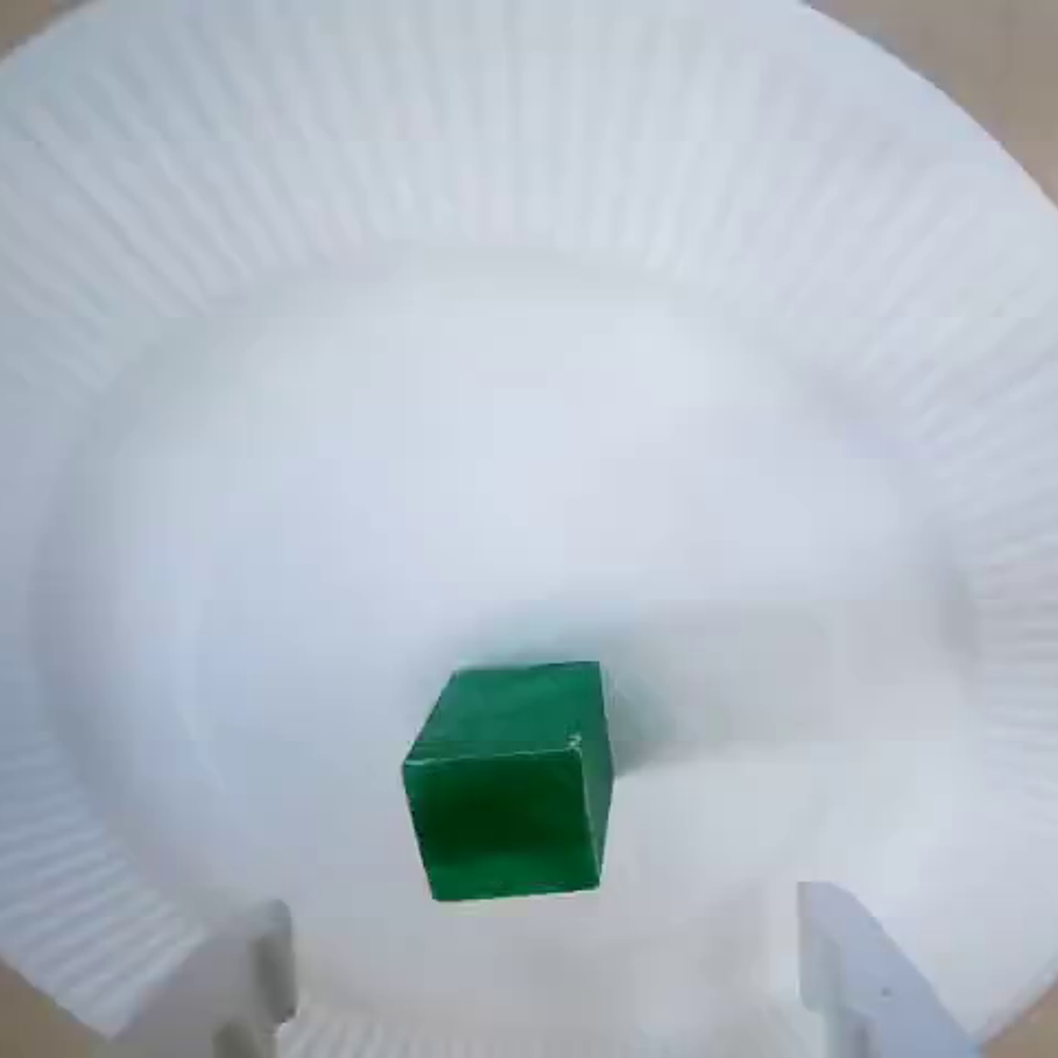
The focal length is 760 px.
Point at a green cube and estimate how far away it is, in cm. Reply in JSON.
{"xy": [510, 781], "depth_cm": 9.4}
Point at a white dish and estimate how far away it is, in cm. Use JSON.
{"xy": [1023, 441], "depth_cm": 10.2}
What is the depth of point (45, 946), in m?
0.132
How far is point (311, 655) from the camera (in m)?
0.118
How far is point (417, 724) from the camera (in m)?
0.123
